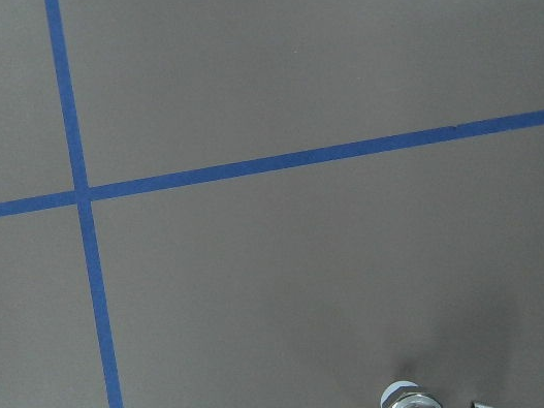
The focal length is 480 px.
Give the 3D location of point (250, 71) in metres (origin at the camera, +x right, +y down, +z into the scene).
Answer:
(-0.016, -0.095, 0.345)

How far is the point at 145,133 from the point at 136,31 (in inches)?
2.92

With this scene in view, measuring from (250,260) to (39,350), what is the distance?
16.7 centimetres

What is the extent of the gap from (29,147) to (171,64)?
120mm

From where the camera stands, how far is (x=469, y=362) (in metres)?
0.342

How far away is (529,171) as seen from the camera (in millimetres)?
343

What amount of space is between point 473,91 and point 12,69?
1.088 ft

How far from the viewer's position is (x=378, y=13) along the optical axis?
345 mm

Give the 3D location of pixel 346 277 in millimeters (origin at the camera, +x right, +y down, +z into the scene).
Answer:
(53, 52, 343)

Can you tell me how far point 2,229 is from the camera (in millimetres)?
344

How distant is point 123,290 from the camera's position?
1.125 feet

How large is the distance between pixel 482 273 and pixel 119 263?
259 millimetres

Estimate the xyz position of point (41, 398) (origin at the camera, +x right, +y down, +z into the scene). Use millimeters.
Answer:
(-168, 142, 342)

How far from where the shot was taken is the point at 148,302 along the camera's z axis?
34.3 centimetres

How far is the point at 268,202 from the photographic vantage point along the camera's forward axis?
0.344 m

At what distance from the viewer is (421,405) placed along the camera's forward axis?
29.7 cm

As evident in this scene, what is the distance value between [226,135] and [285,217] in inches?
2.84

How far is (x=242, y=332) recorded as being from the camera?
0.342 meters
